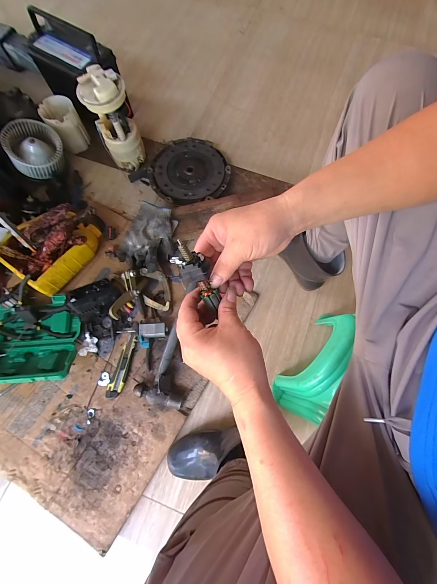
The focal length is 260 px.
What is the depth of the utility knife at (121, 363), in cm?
67.2
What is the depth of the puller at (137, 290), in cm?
68.2
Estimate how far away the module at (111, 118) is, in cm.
77.0
